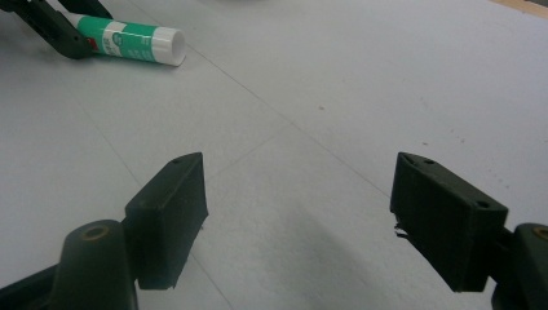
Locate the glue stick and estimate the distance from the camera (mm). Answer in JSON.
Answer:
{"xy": [129, 38], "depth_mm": 197}

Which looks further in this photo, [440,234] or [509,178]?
[509,178]

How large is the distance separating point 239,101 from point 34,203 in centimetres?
12.5

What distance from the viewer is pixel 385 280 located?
124mm

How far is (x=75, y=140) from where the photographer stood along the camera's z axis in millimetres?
164

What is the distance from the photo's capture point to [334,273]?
125 millimetres

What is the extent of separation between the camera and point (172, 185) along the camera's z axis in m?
0.075

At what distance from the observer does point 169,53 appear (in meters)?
0.205

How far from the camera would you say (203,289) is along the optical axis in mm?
118

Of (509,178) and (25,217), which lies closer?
(25,217)

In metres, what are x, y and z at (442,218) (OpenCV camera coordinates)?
(0.046, 0.017, 0.075)

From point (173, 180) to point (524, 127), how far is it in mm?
230

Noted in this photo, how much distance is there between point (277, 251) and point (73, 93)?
0.172 meters

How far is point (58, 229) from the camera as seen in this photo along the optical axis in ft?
0.430

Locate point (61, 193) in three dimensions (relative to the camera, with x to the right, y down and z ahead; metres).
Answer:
(-0.108, 0.020, 0.143)

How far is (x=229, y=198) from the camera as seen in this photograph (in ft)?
0.476

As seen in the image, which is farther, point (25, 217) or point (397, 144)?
point (397, 144)

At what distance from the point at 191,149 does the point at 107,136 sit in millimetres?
52
